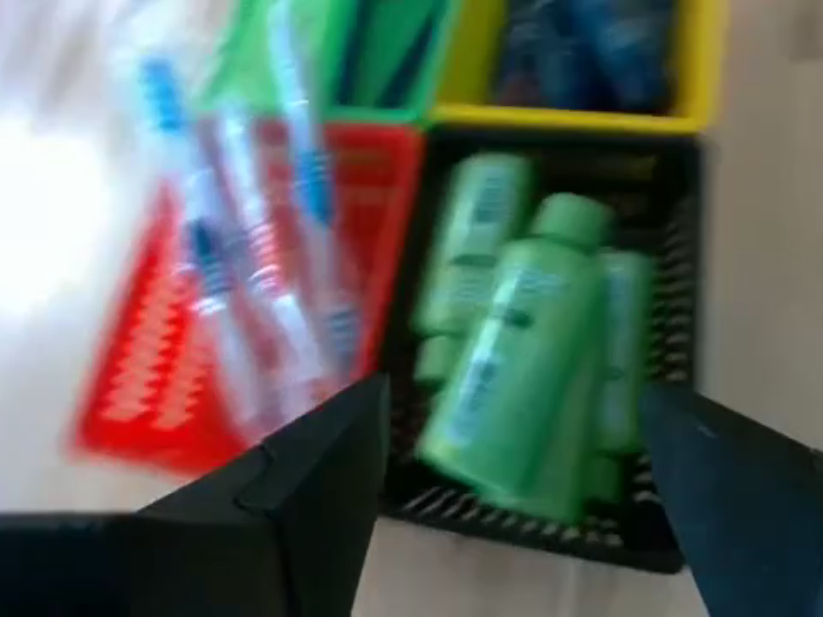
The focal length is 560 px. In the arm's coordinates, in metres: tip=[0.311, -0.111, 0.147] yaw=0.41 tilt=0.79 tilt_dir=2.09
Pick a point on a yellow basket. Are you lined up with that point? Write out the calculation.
Yellow basket: pixel (462, 108)
Where the gripper would land if lowered straight down: (520, 477)
Error right in the image: about -0.019 m
Error up in the image: about 0.154 m
Image right, in the arm's axes = (cos(yaw), sin(yaw)) = (cos(0.41), sin(0.41)) = (0.917, 0.399)
Image up, in the arm's axes = (-sin(yaw), cos(yaw)) = (-0.399, 0.917)
Move = error right * image right + error up * image up = -0.019 * (0.917, 0.399) + 0.154 * (-0.399, 0.917) = (-0.079, 0.134) m
Target = tip + move = (0.311, -0.111) + (-0.079, 0.134) = (0.232, 0.023) m
Distance to move = sqrt((-0.079)^2 + 0.134^2) = 0.156 m
Lined up (within 0.02 m)? 0.156 >= 0.02, so no
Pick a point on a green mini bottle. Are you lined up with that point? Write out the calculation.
Green mini bottle: pixel (491, 422)
Where the gripper would land if lowered straight down: (520, 477)
Error right in the image: about -0.009 m
Error up in the image: about 0.016 m
Image right, in the arm's axes = (cos(yaw), sin(yaw)) = (cos(0.41), sin(0.41)) = (0.917, 0.399)
Image up, in the arm's axes = (-sin(yaw), cos(yaw)) = (-0.399, 0.917)
Move = error right * image right + error up * image up = -0.009 * (0.917, 0.399) + 0.016 * (-0.399, 0.917) = (-0.015, 0.011) m
Target = tip + move = (0.311, -0.111) + (-0.015, 0.011) = (0.296, -0.100) m
Distance to move = sqrt((-0.015)^2 + 0.011^2) = 0.019 m
Lined up (within 0.02 m)? 0.019 < 0.02, so yes
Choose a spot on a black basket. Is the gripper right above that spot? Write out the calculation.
Black basket: pixel (636, 172)
Where the gripper would land if lowered straight down: (520, 477)
Error right in the image: about 0.054 m
Error up in the image: about 0.124 m
Image right, in the arm's axes = (cos(yaw), sin(yaw)) = (cos(0.41), sin(0.41)) = (0.917, 0.399)
Image up, in the arm's axes = (-sin(yaw), cos(yaw)) = (-0.399, 0.917)
Move = error right * image right + error up * image up = 0.054 * (0.917, 0.399) + 0.124 * (-0.399, 0.917) = (0.000, 0.135) m
Target = tip + move = (0.311, -0.111) + (0.000, 0.135) = (0.311, 0.024) m
Distance to move = sqrt(0.000^2 + 0.135^2) = 0.135 m
Lined up (within 0.02 m)? 0.135 >= 0.02, so no
